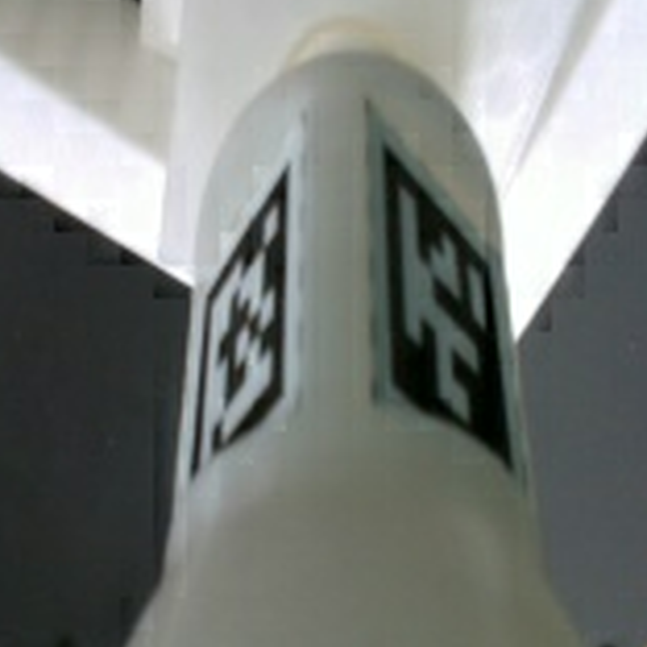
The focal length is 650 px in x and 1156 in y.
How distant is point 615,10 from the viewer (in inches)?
5.26

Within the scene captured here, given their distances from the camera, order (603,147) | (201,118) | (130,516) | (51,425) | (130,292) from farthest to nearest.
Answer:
(130,516) → (51,425) → (130,292) → (603,147) → (201,118)

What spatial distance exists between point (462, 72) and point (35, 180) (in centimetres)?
10.4

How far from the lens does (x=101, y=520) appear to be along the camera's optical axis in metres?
0.28

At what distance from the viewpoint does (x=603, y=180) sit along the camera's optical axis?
150 millimetres

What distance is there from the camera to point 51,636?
0.33 m

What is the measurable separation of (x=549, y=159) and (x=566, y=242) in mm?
15

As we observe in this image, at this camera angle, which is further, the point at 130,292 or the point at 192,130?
the point at 130,292

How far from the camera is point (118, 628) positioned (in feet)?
1.05

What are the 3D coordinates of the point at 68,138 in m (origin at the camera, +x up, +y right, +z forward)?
(0.025, -0.061, 0.154)

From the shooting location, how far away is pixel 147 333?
0.23 m

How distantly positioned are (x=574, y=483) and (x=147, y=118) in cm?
17.5

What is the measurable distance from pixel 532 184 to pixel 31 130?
0.385ft

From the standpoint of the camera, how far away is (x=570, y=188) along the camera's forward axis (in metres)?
0.15

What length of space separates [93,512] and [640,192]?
217 mm

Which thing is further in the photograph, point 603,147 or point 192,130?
point 603,147

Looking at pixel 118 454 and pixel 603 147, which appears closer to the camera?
pixel 603 147

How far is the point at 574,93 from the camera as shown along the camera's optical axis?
14.2 cm

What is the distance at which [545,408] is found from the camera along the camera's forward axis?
0.23 meters

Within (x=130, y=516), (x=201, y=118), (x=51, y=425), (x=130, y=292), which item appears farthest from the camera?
(x=130, y=516)

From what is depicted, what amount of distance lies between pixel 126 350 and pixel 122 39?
82mm

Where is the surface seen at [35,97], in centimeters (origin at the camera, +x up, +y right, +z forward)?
(2.9, -6.7, 15.0)

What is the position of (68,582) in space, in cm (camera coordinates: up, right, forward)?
(-6.9, -12.0, 30.2)
